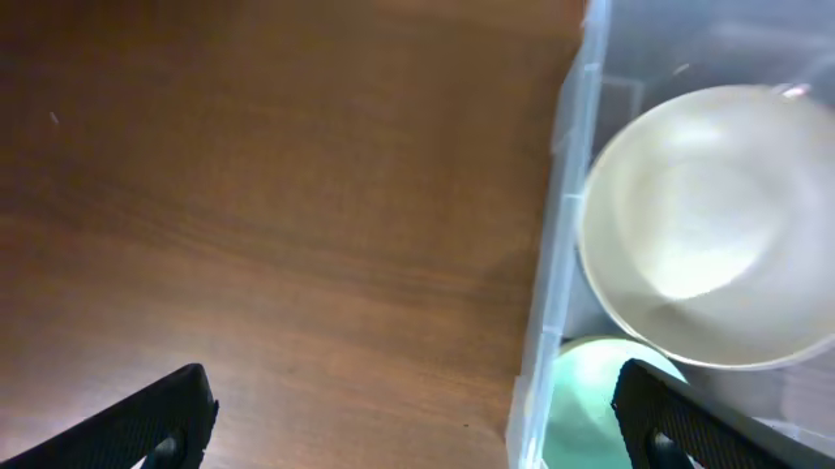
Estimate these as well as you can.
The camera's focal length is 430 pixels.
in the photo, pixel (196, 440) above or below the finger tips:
Below.
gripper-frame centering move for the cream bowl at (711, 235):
Right 24.4 cm, down 8.1 cm.
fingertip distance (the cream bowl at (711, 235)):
35.5 cm.
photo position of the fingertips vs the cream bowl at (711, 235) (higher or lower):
Lower.
